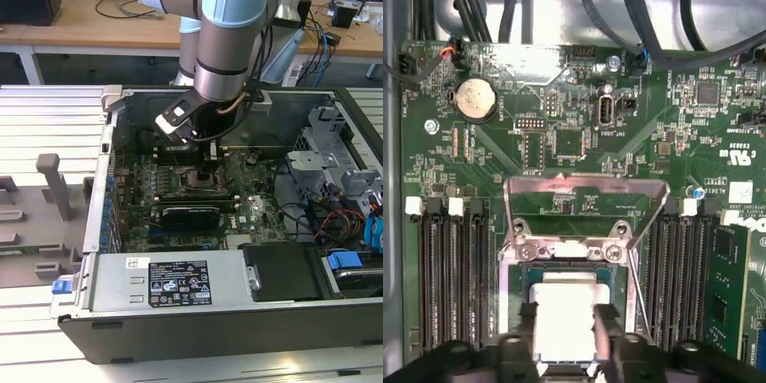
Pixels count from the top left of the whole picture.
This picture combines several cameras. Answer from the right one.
What distance is the cpu at (567, 299) from the camera at? In cm, please.

16.4 cm

What distance is pixel (585, 143) from the camera at? In cm, please.

17.1 cm

What distance is pixel (397, 364) from the camera at? In cm, please.

16.5 cm

